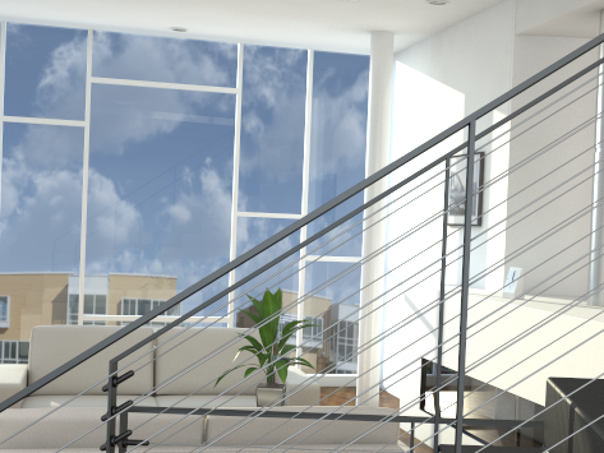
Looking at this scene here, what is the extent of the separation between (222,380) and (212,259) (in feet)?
6.52

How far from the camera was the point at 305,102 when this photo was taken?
8179 mm

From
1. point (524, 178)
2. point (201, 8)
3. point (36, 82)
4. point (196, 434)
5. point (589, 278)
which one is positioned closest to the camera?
point (196, 434)

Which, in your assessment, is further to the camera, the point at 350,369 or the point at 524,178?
the point at 350,369

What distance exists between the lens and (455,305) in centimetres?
568

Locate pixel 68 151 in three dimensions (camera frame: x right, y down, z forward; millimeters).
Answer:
(-1552, -502, 7864)

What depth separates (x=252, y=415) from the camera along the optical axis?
2682 mm

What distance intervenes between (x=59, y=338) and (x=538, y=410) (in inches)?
107

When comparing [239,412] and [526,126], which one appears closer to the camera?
[239,412]

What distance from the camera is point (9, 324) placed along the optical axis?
7.80m

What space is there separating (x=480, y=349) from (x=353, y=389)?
2835mm

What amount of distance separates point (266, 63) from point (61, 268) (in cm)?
199

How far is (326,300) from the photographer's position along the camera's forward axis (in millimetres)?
8223

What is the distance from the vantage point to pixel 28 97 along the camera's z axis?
781 centimetres

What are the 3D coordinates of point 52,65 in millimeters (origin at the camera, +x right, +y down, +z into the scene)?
(-1643, -1069, 7845)

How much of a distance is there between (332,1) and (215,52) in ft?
6.09

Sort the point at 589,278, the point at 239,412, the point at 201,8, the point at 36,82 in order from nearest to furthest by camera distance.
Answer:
the point at 239,412, the point at 589,278, the point at 201,8, the point at 36,82

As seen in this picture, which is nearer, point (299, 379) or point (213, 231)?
point (299, 379)

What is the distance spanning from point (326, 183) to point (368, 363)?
5.18 feet

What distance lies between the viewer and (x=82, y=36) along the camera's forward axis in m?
7.87

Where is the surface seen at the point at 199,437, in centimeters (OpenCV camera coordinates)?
(-32, 67, 361)

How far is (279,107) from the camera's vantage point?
8143 mm

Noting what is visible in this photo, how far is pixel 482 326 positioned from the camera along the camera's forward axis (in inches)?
208
